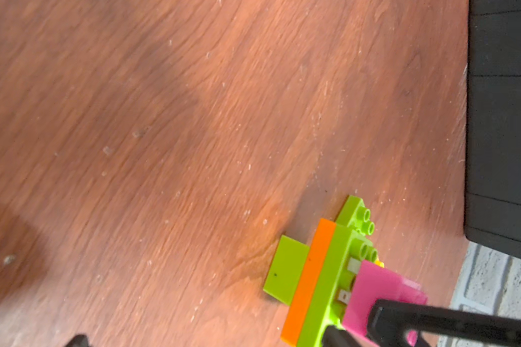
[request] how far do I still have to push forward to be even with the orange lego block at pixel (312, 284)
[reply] about 6.6 centimetres
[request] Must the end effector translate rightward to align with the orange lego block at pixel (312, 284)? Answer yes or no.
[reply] yes
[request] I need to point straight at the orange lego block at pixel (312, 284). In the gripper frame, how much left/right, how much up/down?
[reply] right 5.2 centimetres / down 5.0 centimetres
